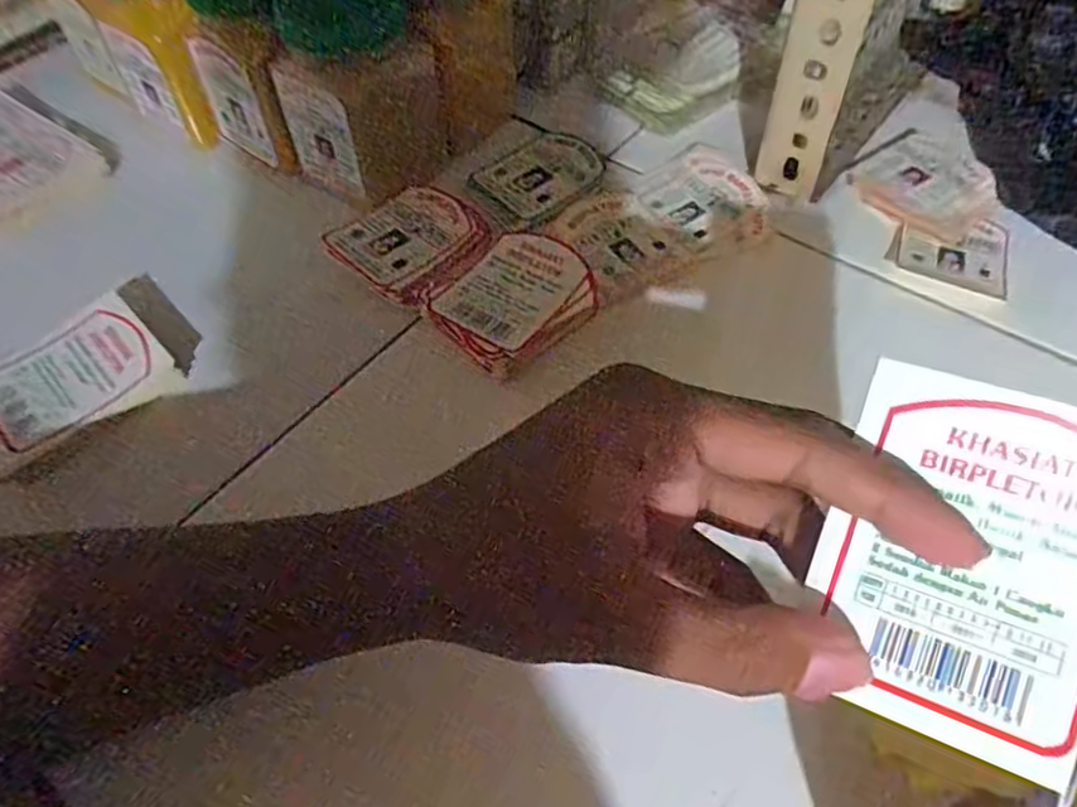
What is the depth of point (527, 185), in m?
0.419
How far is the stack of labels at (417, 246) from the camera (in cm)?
38.8
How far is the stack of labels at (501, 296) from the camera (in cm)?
35.7
